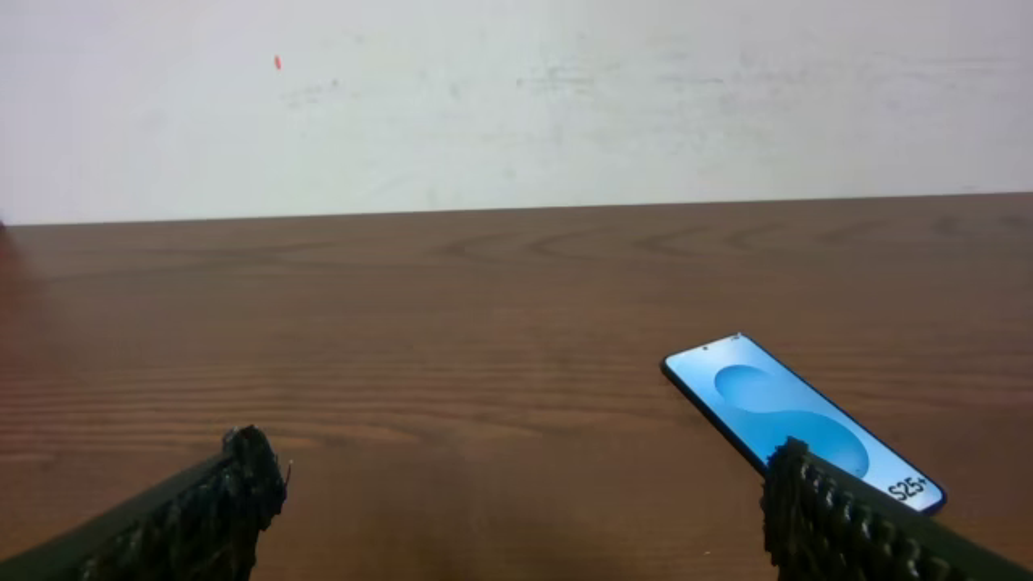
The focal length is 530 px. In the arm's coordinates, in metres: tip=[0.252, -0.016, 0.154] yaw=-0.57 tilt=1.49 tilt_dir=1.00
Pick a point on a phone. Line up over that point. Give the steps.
Phone: pixel (799, 423)
Spot straight below the gripper: below the image
Error right in the image ≈ 0.166 m
Error up in the image ≈ 0.163 m
Image right, in the arm's axes = (cos(yaw), sin(yaw)) = (cos(-0.57), sin(-0.57)) = (0.842, -0.540)
Image up, in the arm's axes = (-sin(yaw), cos(yaw)) = (0.540, 0.842)
Move = error right · image right + error up · image up = 0.166 · (0.842, -0.540) + 0.163 · (0.540, 0.842) = (0.228, 0.048) m
New position = tip + move = (0.252, -0.016) + (0.228, 0.048) = (0.480, 0.032) m
Distance to move = √(0.228² + 0.048²) = 0.233 m
Lined up before the move (within 0.02 m)? 0.233 ≥ 0.02, so no
